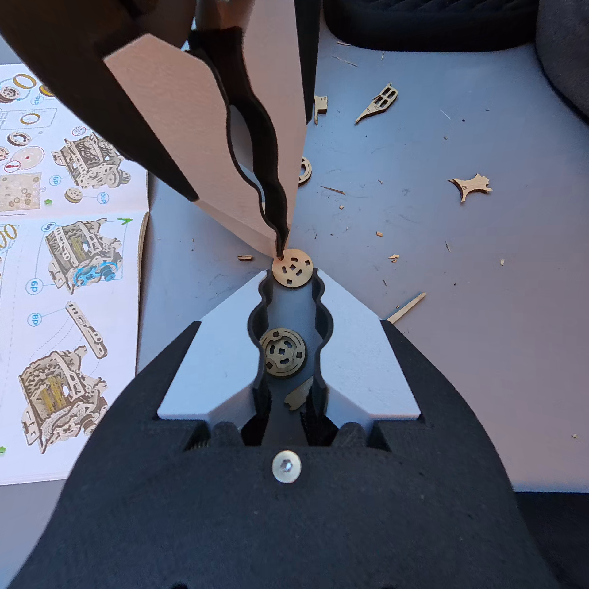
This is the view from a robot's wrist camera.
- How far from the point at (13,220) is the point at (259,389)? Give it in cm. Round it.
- around 21 cm
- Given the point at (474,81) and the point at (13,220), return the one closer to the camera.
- the point at (13,220)
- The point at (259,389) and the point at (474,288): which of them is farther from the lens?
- the point at (474,288)
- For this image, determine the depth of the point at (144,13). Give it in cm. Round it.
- around 6 cm
